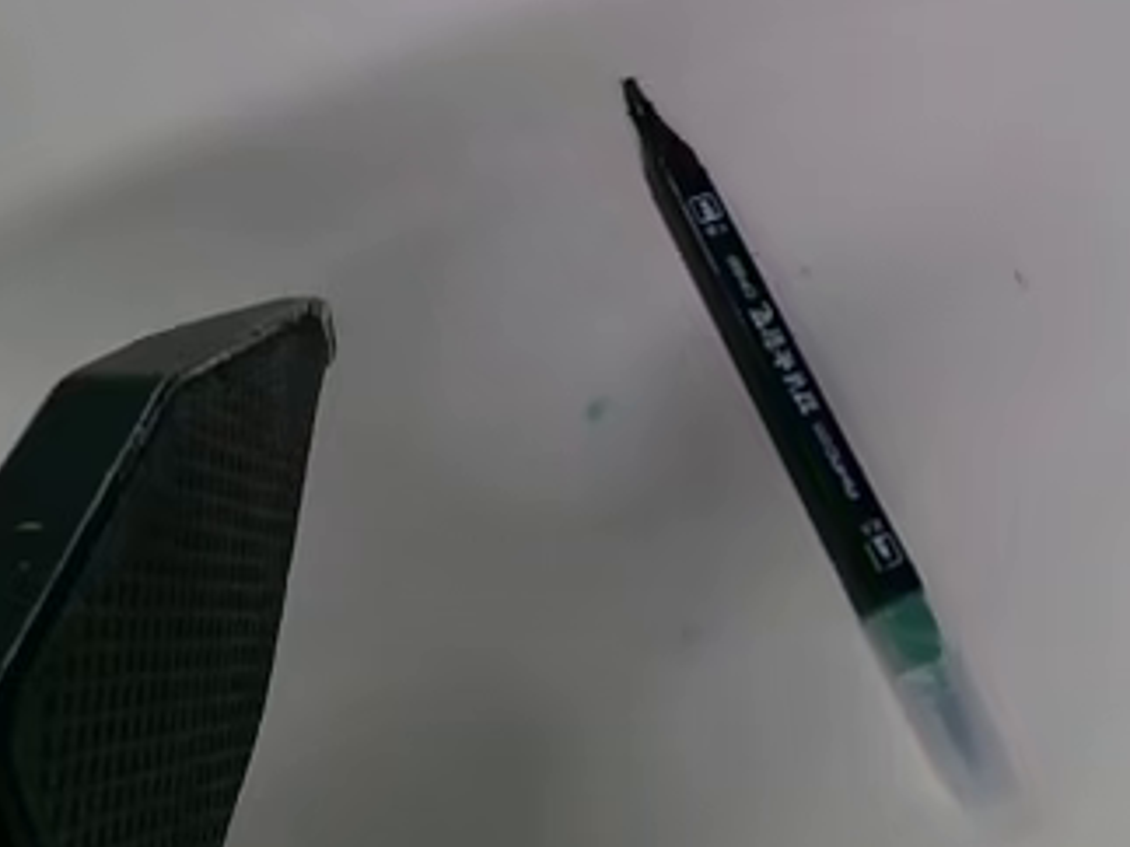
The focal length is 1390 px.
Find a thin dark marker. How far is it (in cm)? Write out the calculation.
Position in the image: (781, 393)
Endpoints: (638, 81), (982, 789)
Span in the image = √((982 - 638)² + (789 - 81)²) = 787 px
Physical span ≈ 13.9 cm
Depth = focal length × physical span / span in the image = 1390 × 13.9 / 787 = 24.6 cm
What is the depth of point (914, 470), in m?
0.24
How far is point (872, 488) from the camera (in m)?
0.24
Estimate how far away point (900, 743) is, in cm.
21.9
